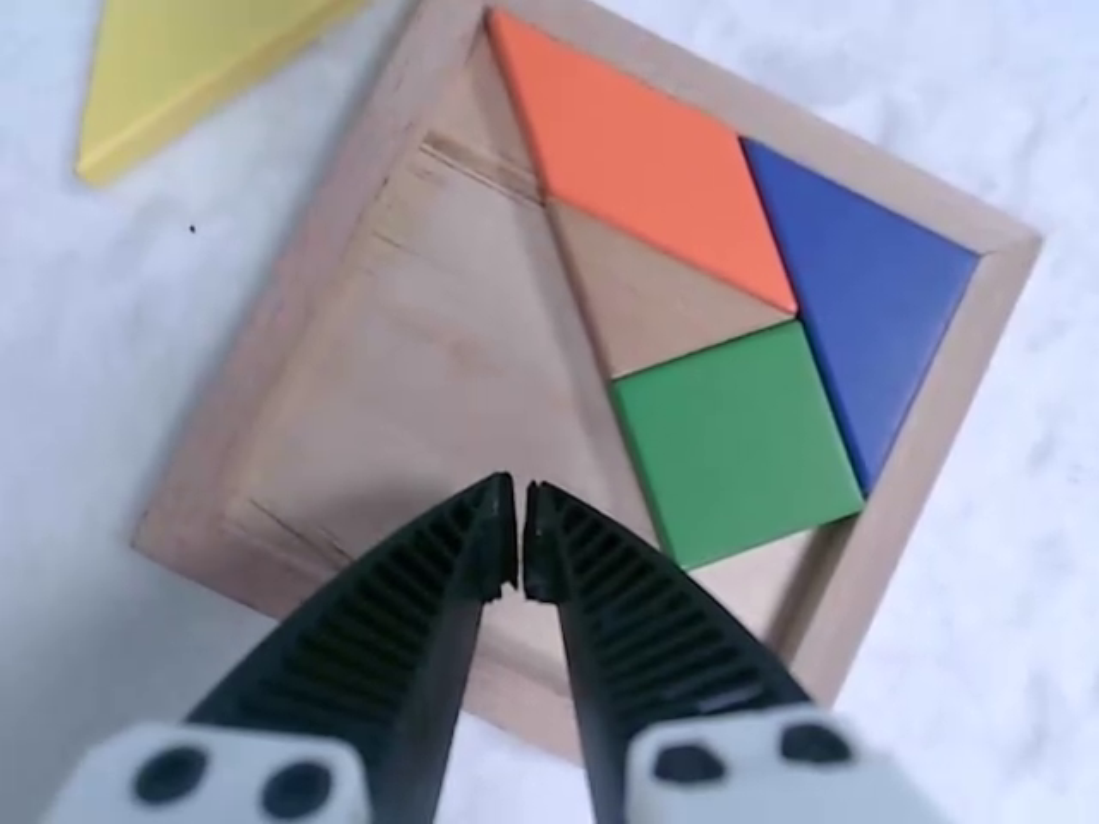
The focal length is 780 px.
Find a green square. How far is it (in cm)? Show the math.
Position in the image: (742, 464)
Endpoints: (704, 351), (769, 541)
Size in the image = √((769 − 704)² + (541 − 351)²) = 201 px
True size ≈ 3.4 cm
Distance = focal length × true size ÷ size in the image = 780 × 3.4 ÷ 201 = 13.2 cm
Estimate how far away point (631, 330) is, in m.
0.14
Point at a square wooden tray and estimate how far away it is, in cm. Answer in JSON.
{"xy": [409, 359], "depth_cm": 14.3}
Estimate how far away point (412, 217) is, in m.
0.14
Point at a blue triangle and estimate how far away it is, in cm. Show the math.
Position in the image: (880, 282)
Endpoints: (803, 318), (978, 257)
Size in the image = √((978 − 803)² + (318 − 257)²) = 185 px
True size ≈ 3.4 cm
Distance = focal length × true size ÷ size in the image = 780 × 3.4 ÷ 185 = 14.3 cm
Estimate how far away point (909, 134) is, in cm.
14.9
